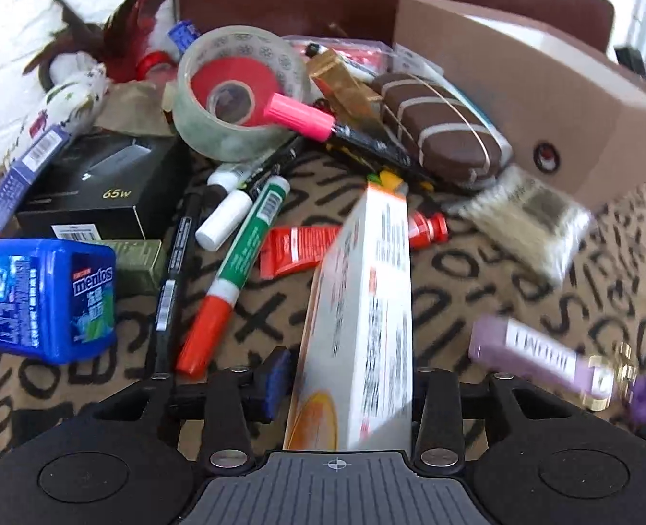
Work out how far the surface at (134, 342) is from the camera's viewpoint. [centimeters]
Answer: ~16.3 centimeters
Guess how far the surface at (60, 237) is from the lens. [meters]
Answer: ~0.177 meters
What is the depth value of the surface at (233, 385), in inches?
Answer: ~3.6 inches
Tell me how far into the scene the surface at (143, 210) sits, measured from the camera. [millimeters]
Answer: ~177 millimeters
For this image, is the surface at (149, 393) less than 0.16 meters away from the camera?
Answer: yes
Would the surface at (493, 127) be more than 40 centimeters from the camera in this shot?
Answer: no
